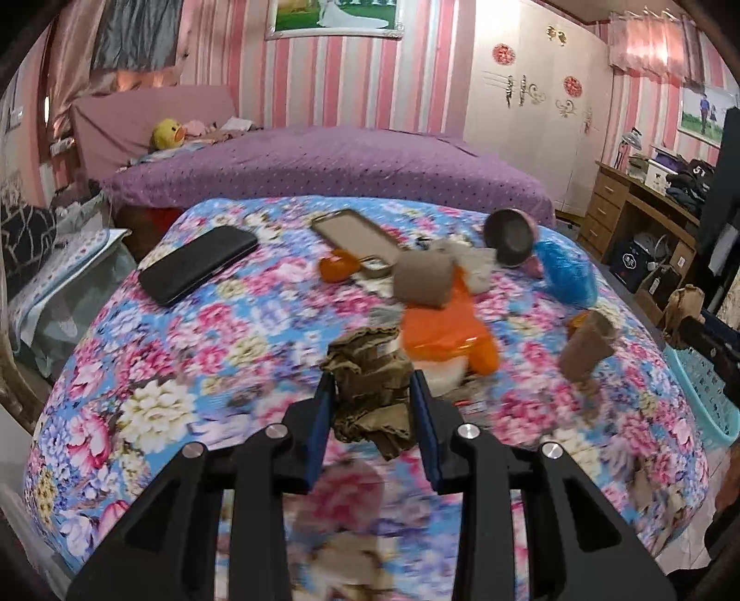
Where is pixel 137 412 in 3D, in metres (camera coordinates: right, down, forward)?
(-0.172, 0.080, 0.146)

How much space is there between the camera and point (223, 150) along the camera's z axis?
3.715 ft

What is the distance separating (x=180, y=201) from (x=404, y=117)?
7.705 ft

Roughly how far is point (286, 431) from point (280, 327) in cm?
17.6

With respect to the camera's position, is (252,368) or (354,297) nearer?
(252,368)

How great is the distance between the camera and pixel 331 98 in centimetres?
227.2

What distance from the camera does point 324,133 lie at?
1604 millimetres

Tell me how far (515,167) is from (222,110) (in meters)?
2.80

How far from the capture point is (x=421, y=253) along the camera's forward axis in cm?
27.0

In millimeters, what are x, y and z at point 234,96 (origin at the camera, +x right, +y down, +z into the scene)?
(-1430, -2168, 2143)

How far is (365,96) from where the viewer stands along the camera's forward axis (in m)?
2.27

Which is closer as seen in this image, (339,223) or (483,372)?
(483,372)

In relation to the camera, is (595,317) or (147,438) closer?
(147,438)

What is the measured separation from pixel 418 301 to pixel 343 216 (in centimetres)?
20.7

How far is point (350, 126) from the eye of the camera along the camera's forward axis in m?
2.36

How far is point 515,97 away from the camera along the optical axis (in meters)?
1.70

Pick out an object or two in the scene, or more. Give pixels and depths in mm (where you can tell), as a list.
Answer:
- flowered bedspread (153, 370): 180 mm
- purple bed (324, 176): 916 mm
- wooden desk (648, 217)
- cardboard tube (588, 345): 189 mm
- crumpled brown cardboard wad (370, 384): 110 mm
- blue crumpled bag (567, 271): 274 mm

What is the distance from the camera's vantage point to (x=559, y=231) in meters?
2.03
